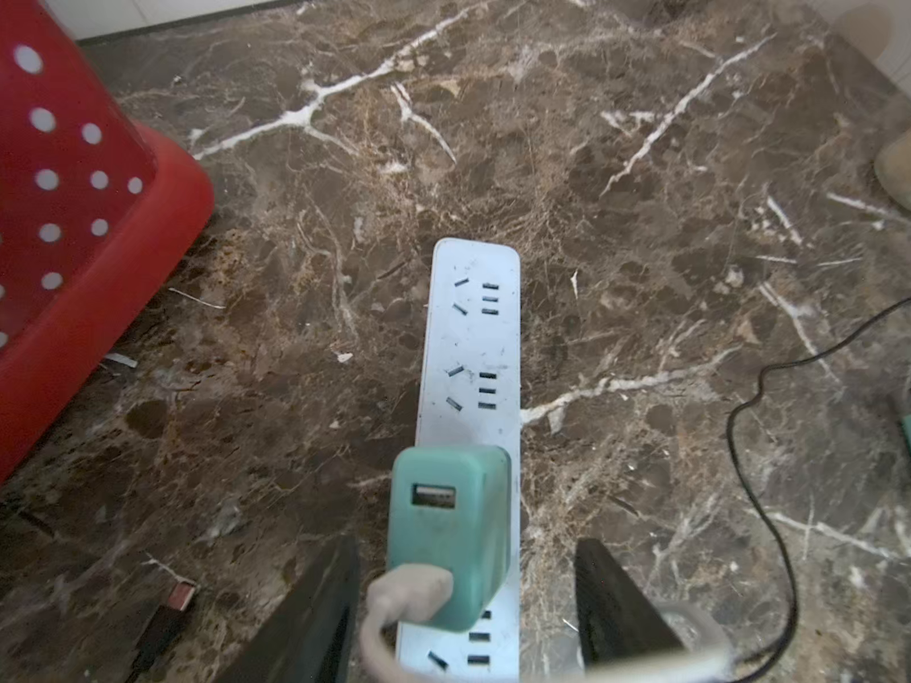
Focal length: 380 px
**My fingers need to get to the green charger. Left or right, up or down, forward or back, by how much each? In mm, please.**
4 mm to the left, 4 mm up, 4 mm forward

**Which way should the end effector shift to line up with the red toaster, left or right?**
left

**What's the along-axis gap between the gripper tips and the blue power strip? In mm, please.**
95 mm

